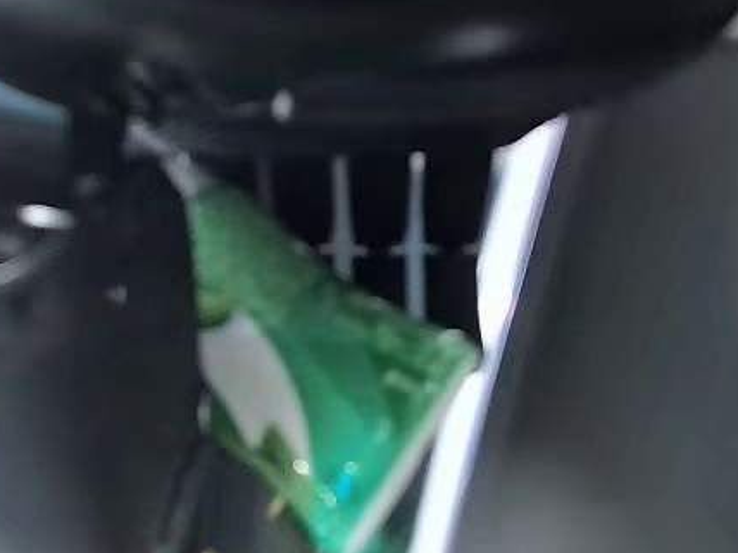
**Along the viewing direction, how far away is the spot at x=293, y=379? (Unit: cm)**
approximately 9.4 cm

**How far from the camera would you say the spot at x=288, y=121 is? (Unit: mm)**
approximately 66 mm

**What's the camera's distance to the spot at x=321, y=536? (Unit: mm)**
approximately 92 mm

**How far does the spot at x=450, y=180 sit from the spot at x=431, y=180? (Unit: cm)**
approximately 0.4 cm

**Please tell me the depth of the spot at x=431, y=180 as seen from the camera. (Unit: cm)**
approximately 10.3 cm

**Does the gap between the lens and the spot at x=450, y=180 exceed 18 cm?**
nope

